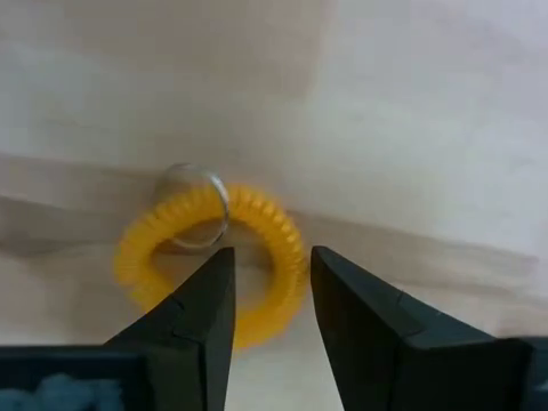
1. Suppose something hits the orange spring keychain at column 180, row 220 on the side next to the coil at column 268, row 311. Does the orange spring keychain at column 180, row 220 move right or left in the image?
Left
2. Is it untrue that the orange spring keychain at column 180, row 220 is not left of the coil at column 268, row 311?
Yes
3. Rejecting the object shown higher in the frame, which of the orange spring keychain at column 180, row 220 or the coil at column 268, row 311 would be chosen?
The coil
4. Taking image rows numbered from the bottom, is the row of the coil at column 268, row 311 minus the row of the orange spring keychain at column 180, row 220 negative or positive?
Negative
